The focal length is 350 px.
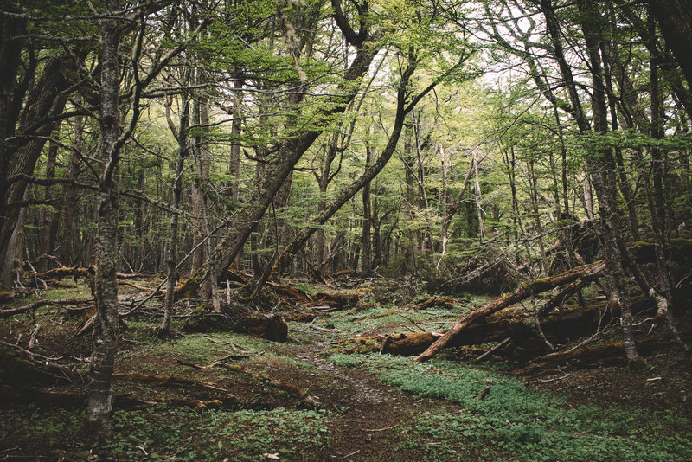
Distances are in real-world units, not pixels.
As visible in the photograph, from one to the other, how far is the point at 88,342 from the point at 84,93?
13.7 ft

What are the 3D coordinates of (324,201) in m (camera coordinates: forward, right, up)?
(18.70, -1.14, 1.60)

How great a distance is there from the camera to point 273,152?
33.1 feet

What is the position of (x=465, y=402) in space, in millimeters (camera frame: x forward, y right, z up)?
(4734, 1625, -2329)

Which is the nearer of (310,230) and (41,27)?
(41,27)

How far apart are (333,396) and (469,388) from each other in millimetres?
2038

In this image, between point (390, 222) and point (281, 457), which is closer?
point (281, 457)

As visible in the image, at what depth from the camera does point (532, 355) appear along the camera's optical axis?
21.9 ft

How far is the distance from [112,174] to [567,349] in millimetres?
7265

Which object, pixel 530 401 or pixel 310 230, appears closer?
pixel 530 401

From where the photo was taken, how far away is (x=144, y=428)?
322cm

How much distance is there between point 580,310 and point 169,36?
26.9 feet

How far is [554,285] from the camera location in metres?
6.55

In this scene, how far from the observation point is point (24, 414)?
9.95 ft

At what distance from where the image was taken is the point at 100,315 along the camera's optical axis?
9.43ft

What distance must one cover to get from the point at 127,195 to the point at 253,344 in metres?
3.87

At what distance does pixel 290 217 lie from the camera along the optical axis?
512 inches

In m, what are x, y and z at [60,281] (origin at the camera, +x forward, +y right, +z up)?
(12.13, -9.94, -1.76)

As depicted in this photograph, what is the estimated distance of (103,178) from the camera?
2.93 metres

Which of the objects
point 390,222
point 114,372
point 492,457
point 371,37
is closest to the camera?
point 492,457

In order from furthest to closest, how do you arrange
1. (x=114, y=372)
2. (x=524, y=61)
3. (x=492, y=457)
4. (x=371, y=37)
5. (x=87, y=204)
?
1. (x=87, y=204)
2. (x=371, y=37)
3. (x=524, y=61)
4. (x=114, y=372)
5. (x=492, y=457)

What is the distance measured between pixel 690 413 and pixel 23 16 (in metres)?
6.74

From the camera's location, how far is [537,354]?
663cm
